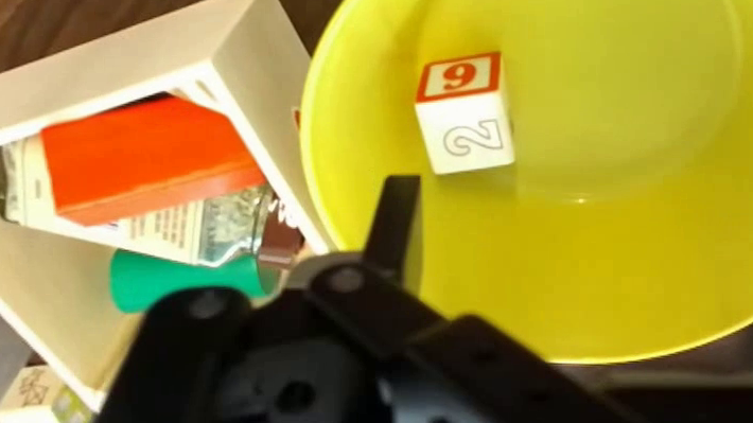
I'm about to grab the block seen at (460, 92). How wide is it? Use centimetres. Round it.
3 cm

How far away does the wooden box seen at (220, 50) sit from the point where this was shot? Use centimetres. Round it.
23 cm

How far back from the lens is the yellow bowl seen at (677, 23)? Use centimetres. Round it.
27 cm

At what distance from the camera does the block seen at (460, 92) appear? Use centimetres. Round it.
26 cm

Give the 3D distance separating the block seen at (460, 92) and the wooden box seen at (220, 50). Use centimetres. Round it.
8 cm

